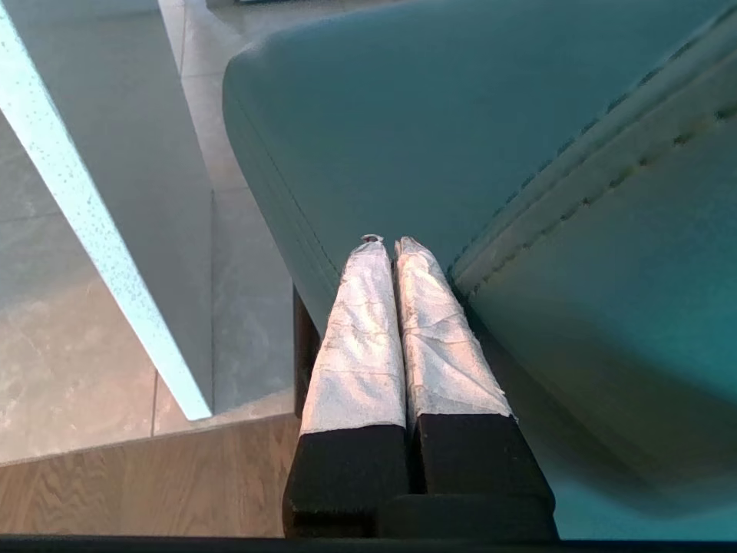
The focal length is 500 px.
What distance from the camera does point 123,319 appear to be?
3.140 feet

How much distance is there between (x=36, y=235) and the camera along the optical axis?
1.11 metres

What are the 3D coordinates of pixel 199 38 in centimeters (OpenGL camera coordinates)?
(-60.0, 85.0, -175.6)

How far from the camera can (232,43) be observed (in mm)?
1724

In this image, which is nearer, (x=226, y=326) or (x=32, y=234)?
(x=226, y=326)

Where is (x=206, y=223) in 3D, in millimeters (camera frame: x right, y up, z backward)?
(-351, 115, -1073)

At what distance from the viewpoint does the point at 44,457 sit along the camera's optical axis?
2.539 ft

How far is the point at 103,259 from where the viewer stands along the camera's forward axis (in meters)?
0.53

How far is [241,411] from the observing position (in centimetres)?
83.8

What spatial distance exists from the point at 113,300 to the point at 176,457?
381 millimetres

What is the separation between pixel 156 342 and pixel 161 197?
21.0 cm

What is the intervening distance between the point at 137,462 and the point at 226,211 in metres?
0.60

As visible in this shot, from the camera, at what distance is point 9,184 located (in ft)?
4.04

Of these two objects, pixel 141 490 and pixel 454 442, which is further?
pixel 141 490

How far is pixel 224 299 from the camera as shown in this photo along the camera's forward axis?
995 millimetres

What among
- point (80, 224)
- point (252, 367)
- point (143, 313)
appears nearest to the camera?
point (80, 224)

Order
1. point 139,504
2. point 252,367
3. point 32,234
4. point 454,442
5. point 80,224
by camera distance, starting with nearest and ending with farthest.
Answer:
point 454,442
point 80,224
point 139,504
point 252,367
point 32,234

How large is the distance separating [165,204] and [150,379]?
341 mm

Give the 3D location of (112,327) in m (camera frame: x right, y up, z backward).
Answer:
(-0.498, -0.099, -0.946)

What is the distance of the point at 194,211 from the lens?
0.95 m

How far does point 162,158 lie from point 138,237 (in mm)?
222

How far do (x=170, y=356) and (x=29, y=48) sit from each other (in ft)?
1.39

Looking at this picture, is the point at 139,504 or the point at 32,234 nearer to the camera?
the point at 139,504
